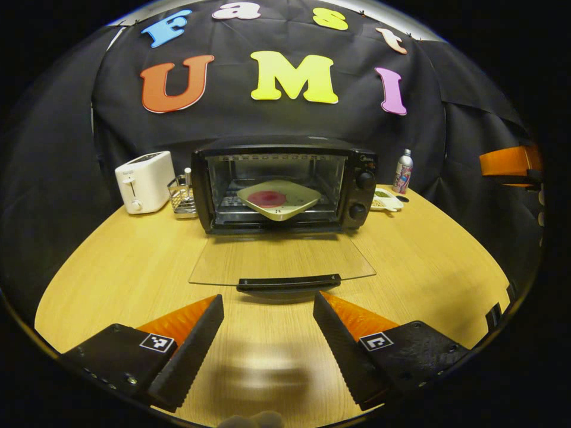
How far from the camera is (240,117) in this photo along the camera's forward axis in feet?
1.847

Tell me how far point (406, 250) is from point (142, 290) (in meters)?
0.486

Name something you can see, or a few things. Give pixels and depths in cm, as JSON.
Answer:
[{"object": "wooden table", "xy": [128, 267], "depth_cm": 24.6}, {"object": "oven", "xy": [281, 181], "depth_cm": 44.5}]

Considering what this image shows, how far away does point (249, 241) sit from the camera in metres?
0.349

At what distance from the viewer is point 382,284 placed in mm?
252

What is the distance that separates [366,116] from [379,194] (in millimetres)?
383

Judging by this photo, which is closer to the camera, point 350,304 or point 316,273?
point 350,304

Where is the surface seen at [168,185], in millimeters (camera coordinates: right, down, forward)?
(-265, -76, 371)

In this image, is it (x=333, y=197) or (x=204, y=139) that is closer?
(x=333, y=197)

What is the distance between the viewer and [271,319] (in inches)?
7.98

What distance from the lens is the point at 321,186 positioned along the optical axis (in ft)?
1.443

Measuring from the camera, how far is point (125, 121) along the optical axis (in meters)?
0.446

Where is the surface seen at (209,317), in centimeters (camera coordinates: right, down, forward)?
(-4.9, 7.9, 10.1)

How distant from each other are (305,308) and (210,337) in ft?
0.509

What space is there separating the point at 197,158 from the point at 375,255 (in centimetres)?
35.9

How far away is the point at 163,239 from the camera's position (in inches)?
13.06

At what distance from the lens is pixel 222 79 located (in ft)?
1.592

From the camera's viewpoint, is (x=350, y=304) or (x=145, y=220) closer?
(x=350, y=304)
